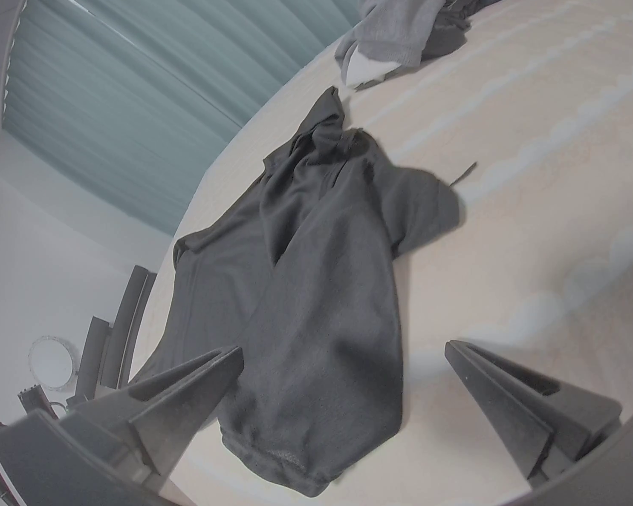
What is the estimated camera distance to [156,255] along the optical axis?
2.15 m

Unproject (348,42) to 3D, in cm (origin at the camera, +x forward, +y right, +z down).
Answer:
(27.4, 4.5, -35.4)

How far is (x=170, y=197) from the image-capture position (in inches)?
73.71

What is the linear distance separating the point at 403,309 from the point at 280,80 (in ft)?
5.13

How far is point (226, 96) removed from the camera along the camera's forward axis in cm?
121.1

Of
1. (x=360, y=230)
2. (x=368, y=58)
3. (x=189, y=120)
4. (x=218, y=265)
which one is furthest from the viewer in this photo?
(x=189, y=120)

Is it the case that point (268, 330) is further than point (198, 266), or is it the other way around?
point (198, 266)

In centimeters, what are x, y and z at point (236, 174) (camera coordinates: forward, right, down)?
(52.8, -20.5, -19.6)

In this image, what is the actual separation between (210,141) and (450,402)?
1.87 m

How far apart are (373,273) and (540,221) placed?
0.308 ft

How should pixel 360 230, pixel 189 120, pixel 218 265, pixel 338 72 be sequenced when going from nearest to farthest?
pixel 360 230
pixel 218 265
pixel 338 72
pixel 189 120

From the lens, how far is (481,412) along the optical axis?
65 mm

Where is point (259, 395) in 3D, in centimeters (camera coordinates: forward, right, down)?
(14.5, -4.3, 10.4)

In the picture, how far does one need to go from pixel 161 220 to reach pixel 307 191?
2.52 meters

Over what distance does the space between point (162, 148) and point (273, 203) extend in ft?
6.14

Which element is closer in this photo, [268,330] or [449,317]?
[449,317]

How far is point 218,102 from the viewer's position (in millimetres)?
1239

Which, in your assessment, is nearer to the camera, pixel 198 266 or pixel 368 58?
pixel 368 58

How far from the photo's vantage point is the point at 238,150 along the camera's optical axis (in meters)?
0.73

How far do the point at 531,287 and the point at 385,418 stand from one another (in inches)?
3.54

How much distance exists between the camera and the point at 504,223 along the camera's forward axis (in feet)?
0.28

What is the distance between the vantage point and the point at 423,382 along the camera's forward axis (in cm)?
8.7

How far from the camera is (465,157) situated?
0.380 feet
